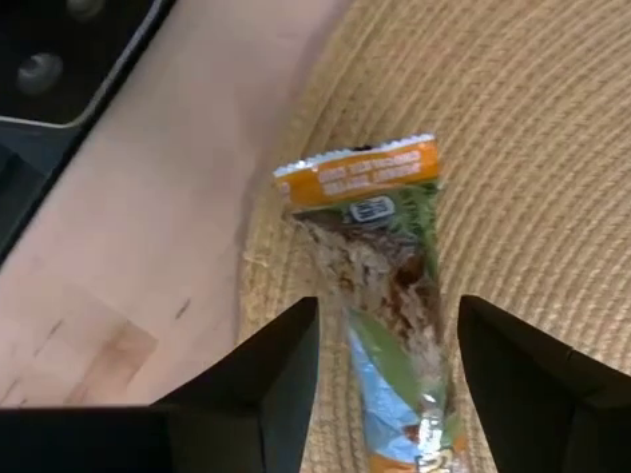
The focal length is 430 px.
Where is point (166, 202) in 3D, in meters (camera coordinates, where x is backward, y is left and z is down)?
(-0.129, 0.043, -0.010)

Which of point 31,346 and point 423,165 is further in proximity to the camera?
point 31,346

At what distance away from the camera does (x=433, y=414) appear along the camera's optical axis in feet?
0.390

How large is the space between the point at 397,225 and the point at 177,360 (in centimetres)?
8.2

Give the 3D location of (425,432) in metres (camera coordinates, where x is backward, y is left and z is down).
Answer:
(-0.119, -0.031, 0.055)

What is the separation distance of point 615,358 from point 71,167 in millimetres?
180

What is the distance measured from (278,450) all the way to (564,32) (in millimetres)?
128

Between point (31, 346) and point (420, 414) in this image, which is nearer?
point (420, 414)

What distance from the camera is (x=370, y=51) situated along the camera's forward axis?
0.119 metres

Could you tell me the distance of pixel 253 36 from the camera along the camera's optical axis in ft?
0.391

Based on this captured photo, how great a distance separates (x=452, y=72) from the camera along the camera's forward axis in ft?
0.391

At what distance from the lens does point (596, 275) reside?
131mm

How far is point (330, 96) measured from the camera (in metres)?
0.122

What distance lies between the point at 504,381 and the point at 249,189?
0.277ft

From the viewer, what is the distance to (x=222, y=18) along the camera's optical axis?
0.118 metres

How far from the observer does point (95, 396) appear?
0.143 metres

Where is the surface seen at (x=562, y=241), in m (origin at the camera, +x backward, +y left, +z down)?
(-0.129, -0.076, 0.001)

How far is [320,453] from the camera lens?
0.478 ft

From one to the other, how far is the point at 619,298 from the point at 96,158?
0.166m

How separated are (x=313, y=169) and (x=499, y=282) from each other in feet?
0.225
